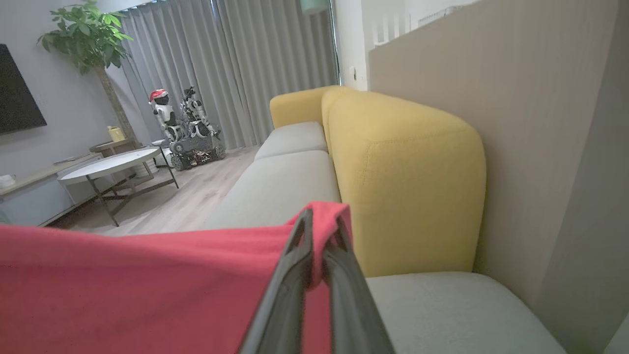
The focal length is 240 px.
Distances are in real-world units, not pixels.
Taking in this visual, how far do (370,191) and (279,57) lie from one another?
336.2 cm

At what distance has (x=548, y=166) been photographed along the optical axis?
1.304ft

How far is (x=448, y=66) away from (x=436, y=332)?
0.658m

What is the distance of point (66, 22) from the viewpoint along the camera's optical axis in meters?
2.343

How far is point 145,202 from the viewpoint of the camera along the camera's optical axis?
89.96 inches

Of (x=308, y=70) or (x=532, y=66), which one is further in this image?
(x=308, y=70)

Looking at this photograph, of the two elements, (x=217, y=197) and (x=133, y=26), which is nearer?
(x=217, y=197)

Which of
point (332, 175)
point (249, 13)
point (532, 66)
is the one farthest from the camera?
point (249, 13)

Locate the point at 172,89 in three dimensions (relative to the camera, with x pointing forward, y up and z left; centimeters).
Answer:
(339.0, 152.9, 202.1)

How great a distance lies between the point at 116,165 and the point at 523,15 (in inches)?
93.25

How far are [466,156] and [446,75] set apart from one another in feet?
1.039

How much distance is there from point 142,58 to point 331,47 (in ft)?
8.476

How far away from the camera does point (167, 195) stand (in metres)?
2.354

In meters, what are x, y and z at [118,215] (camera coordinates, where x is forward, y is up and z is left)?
(2.107, -0.162, 1.746)

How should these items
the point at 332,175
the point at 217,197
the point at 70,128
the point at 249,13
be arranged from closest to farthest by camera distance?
1. the point at 332,175
2. the point at 217,197
3. the point at 70,128
4. the point at 249,13

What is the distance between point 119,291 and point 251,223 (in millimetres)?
729

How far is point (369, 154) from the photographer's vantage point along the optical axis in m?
0.524

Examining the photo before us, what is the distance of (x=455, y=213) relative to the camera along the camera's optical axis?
21.33 inches

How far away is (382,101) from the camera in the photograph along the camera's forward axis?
2.595ft

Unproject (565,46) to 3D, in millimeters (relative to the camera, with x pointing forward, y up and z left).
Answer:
(327, 218, -363)

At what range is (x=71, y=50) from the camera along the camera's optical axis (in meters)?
2.413

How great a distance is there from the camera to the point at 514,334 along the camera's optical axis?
1.268ft

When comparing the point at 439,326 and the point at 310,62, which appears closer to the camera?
the point at 439,326
